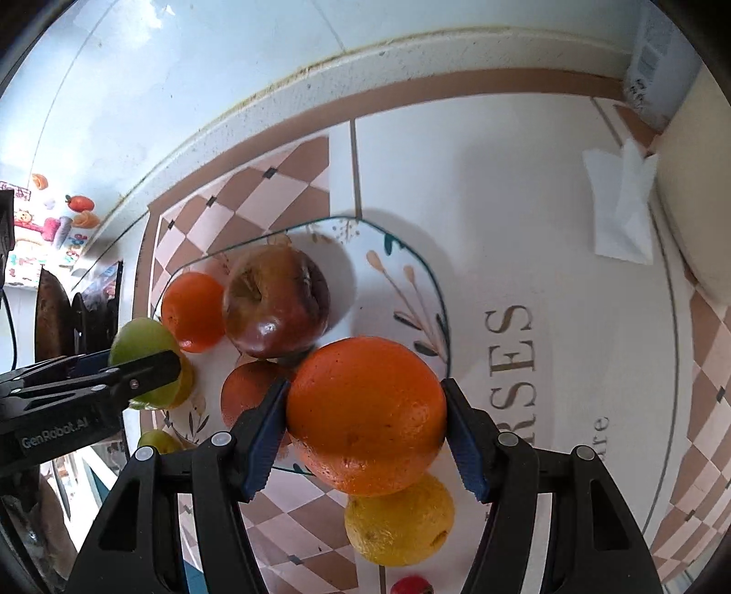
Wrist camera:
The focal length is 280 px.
Range to the checkered mat located at [293, 516] in centimetres?
18

Range to the point at [503, 313] in centimetres?
15

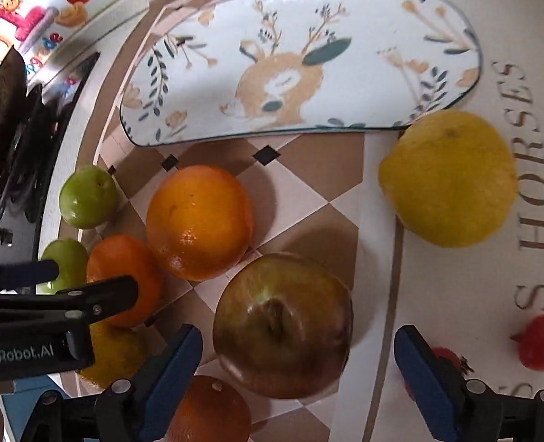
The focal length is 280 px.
Range to the darker orange located at [210, 419] in centimetres?
11

Range to the lemon located at [448, 177] in centimetres?
9

